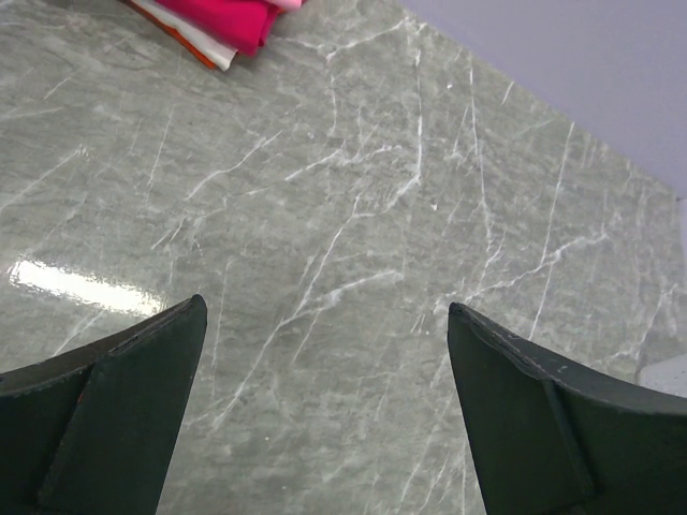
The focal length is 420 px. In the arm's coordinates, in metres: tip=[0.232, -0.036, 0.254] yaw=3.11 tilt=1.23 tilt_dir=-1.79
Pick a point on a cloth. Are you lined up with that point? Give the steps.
Cloth: pixel (239, 24)
Where the gripper would land if lowered straight down: (199, 355)
Error right in the image: about -0.010 m, after correcting for the viewing angle (in raw pixels, the point is right of the landing spot)
Error up in the image: about 0.290 m
Image right, in the arm's axes = (cos(yaw), sin(yaw)) = (cos(3.11), sin(3.11)) = (-1.000, 0.032)
Image up, in the arm's axes = (-sin(yaw), cos(yaw)) = (-0.032, -1.000)
Move = error right * image right + error up * image up = -0.010 * (-1.000, 0.032) + 0.290 * (-0.032, -1.000) = (0.001, -0.290) m
Target = tip + move = (0.232, -0.036) + (0.001, -0.290) = (0.233, -0.326) m
Length of the move = sqrt(0.001^2 + (-0.290)^2) = 0.290 m
Lined up (within 0.02 m)? 0.290 >= 0.02, so no
